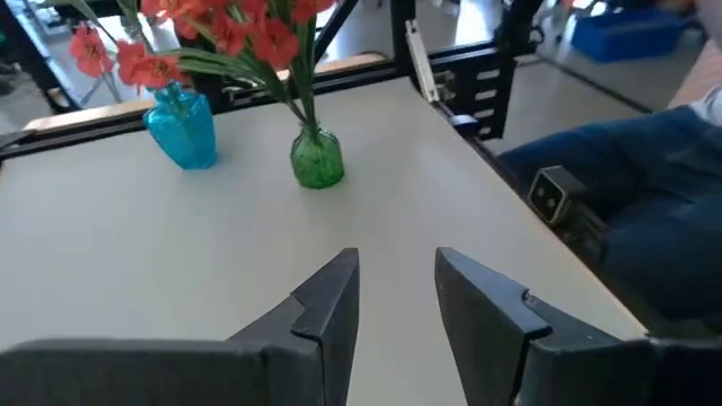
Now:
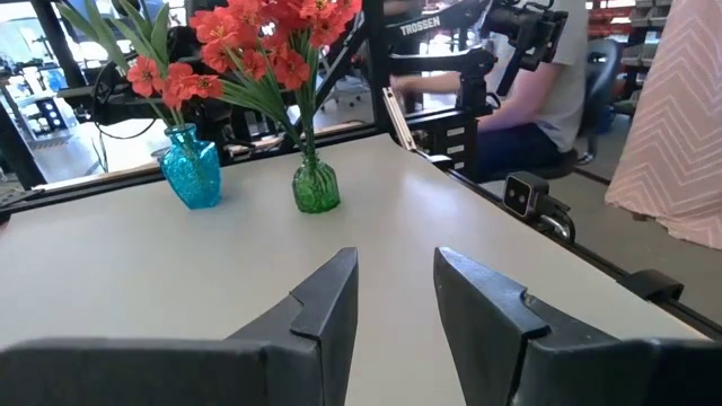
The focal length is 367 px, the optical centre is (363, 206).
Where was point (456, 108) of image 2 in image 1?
[492, 44]
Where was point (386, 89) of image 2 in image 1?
[410, 23]
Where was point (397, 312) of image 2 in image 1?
[389, 343]
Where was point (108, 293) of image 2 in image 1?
[95, 278]
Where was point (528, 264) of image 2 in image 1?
[545, 291]
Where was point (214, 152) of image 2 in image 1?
[206, 106]
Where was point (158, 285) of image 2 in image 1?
[145, 274]
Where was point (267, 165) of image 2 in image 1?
[269, 114]
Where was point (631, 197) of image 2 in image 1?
hidden
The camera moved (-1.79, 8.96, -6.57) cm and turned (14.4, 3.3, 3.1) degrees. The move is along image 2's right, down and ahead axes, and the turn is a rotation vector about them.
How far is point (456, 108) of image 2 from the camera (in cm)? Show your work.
Same point in image 1: (492, 44)
Lens distortion: small
Without the rotation = (492, 44) rotated by (-14.4, -3.3, -3.1) degrees = (454, 141)
Shift in y = 141 - 108 = 33 px
Pixels from centre = 141 - 206 = -65 px
Depth = (focal length × move down - pixels from centre × move ahead) / shift = (367 × 8.96 - (-65) × (-6.57)) / 33 = (3288.32 - 427.05) / 33 = 2861.27 / 33 = 86.7 cm
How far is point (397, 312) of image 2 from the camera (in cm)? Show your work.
Same point in image 1: (389, 343)
Lens distortion: small
Without the rotation = (389, 343) rotated by (-14.4, -3.3, -3.1) degrees = (381, 460)
Shift in y = 460 - 312 = 148 px
Pixels from centre = 460 - 206 = 254 px
Depth = (focal length × move down - pixels from centre × move ahead) / shift = (367 × 8.96 - 254 × (-6.57)) / 148 = (3288.32 - (-1668.78)) / 148 = 4957.1 / 148 = 33.5 cm
